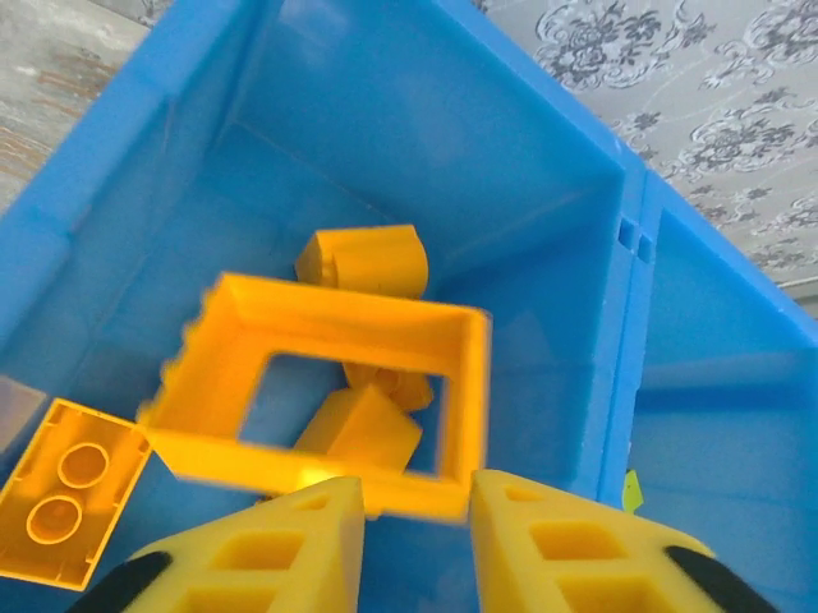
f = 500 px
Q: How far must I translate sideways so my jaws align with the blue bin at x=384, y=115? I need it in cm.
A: 1.1 centimeters to the left
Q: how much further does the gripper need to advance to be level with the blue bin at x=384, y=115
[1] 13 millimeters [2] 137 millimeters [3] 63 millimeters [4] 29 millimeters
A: 2
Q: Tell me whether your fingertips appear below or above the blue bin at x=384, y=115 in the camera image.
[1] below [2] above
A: 1
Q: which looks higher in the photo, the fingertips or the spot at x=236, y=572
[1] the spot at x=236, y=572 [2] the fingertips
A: 2
